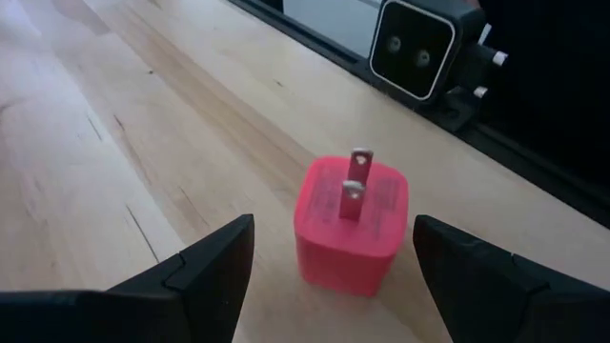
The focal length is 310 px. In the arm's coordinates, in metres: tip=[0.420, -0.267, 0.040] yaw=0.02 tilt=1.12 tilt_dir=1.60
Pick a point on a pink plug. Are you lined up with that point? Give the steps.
Pink plug: pixel (352, 224)
Where the gripper would land, going straight down: (336, 228)
Error right in the image ~ 0.005 m
Error up in the image ~ -0.003 m
Image right, in the arm's axes = (cos(yaw), sin(yaw)) = (cos(0.02), sin(0.02)) = (1.000, 0.020)
Image up, in the arm's axes = (-sin(yaw), cos(yaw)) = (-0.020, 1.000)
Move = error right * image right + error up * image up = 0.005 * (1.000, 0.020) + (-0.003) * (-0.020, 1.000) = (0.005, -0.003) m
Target = tip + move = (0.420, -0.267) + (0.005, -0.003) = (0.425, -0.270) m
Distance to move = sqrt(0.005**2 + (-0.003)**2) = 0.006 m
Lined up (within 0.02 m)? 0.006 < 0.02, so yes
